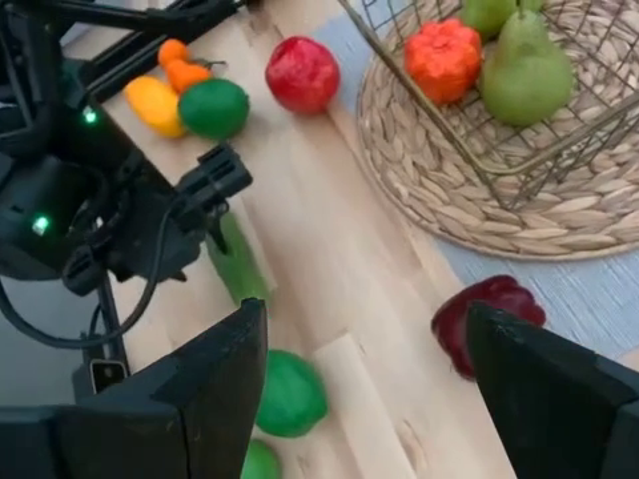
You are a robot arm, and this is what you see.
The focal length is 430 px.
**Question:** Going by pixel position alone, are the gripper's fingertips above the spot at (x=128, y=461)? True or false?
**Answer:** True.

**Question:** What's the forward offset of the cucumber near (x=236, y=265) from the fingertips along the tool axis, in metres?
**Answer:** 0.310 metres.

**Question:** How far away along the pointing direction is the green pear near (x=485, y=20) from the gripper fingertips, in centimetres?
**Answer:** 38.3 centimetres.

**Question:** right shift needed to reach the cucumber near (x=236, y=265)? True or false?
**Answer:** False.

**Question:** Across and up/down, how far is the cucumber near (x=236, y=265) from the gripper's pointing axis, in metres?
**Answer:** 0.109 metres to the left; 0.120 metres down.

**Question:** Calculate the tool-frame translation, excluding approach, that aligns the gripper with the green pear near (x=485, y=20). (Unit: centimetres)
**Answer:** 14.2 centimetres to the right; 11.5 centimetres up.

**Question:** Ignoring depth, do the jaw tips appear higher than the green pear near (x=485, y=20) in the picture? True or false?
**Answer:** False.

